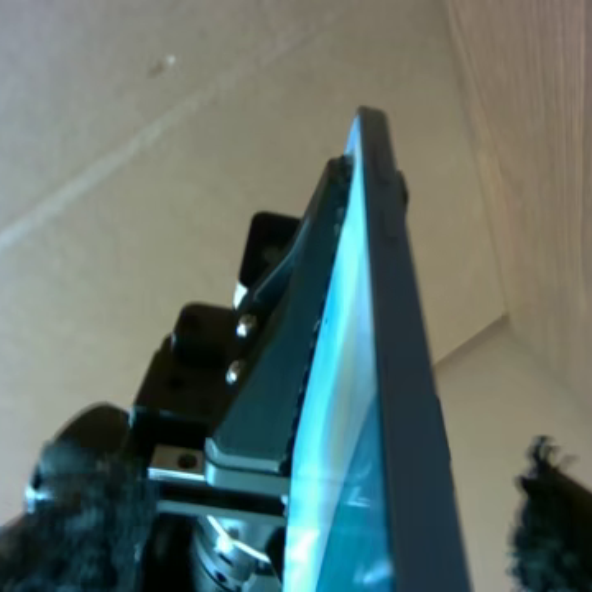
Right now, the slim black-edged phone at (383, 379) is 3.3 cm from the gripper tips.
